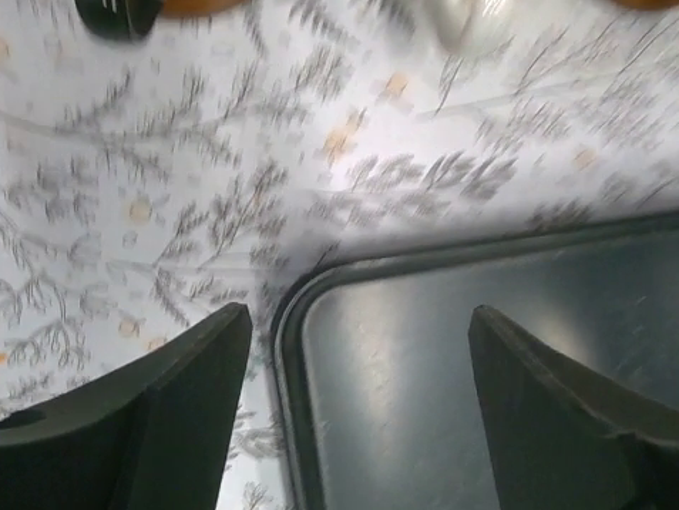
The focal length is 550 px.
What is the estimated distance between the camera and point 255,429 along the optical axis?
0.907 ft

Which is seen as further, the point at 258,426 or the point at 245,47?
the point at 258,426

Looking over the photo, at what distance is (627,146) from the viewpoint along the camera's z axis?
286 mm

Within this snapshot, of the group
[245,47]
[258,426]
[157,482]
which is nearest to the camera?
[157,482]

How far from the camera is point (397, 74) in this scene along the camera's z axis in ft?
0.88

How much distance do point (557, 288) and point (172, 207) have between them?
0.653ft

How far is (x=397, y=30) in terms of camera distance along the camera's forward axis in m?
0.26

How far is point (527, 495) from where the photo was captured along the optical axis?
0.324 ft

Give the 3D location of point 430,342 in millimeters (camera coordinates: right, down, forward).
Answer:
(47, 45, 283)

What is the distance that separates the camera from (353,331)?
27.6 centimetres

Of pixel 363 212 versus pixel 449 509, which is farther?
pixel 449 509

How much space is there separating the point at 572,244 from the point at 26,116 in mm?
270

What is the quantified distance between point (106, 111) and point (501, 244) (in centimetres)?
19.9

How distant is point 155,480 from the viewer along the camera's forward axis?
88 millimetres

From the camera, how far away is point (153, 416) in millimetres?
86

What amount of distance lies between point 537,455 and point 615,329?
235mm

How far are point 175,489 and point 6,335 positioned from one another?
0.659 ft

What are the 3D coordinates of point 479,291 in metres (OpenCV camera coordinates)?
(0.072, 0.019, 0.283)

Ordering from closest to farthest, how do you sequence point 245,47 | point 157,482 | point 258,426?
point 157,482, point 245,47, point 258,426

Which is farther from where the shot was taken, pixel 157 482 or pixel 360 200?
pixel 360 200

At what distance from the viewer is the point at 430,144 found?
27.2 cm

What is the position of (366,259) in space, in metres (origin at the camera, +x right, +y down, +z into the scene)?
(0.013, 0.002, 0.273)

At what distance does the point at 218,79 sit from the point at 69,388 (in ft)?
0.52
